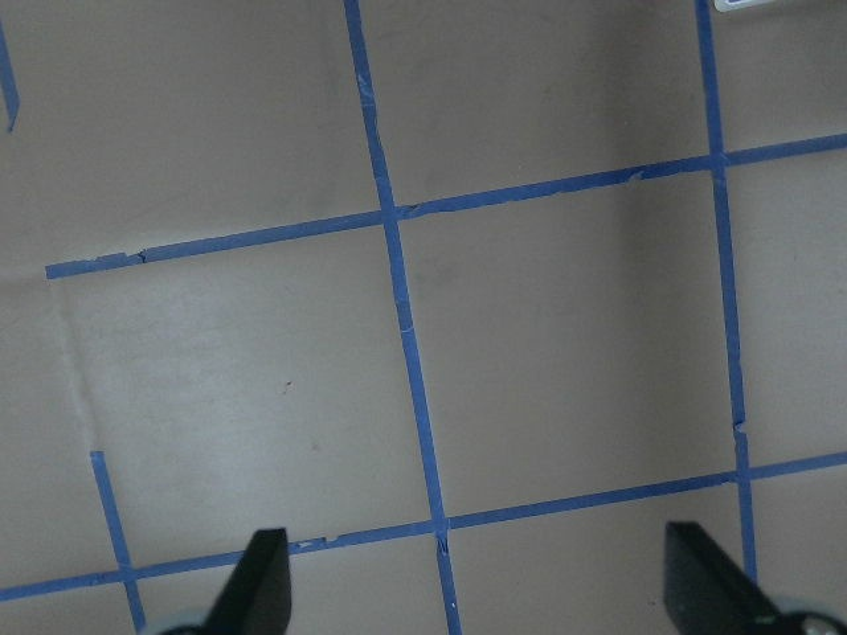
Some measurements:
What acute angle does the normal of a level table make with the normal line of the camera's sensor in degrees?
9

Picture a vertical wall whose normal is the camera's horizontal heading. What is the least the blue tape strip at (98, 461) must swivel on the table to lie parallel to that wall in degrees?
81

